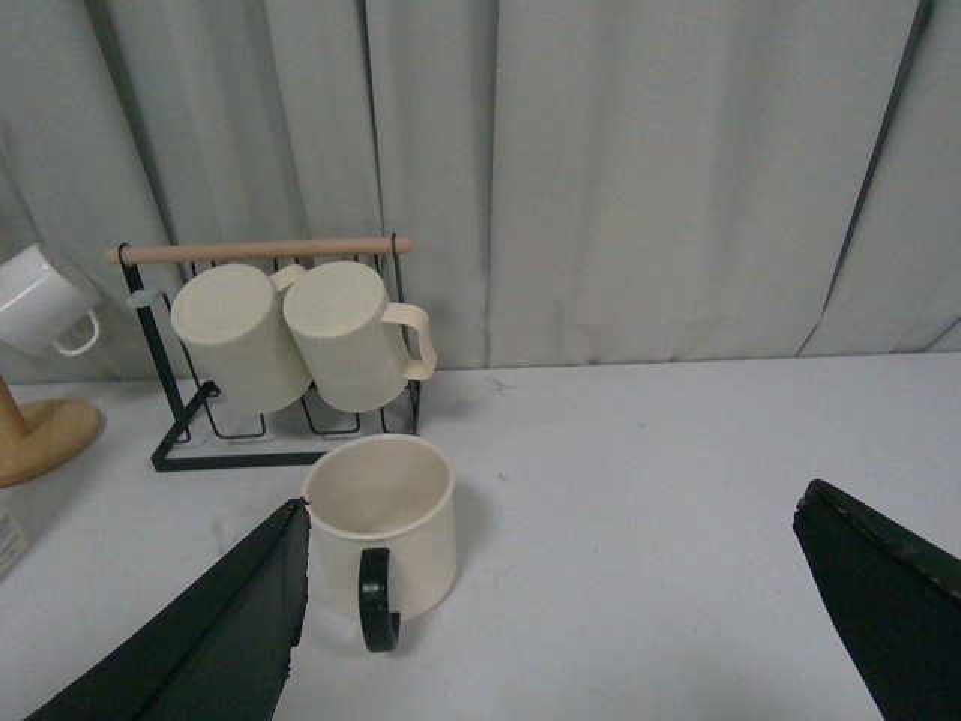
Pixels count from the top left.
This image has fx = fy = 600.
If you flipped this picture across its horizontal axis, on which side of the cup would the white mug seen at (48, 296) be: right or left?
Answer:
Left
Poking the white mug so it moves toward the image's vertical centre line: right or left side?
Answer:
Left
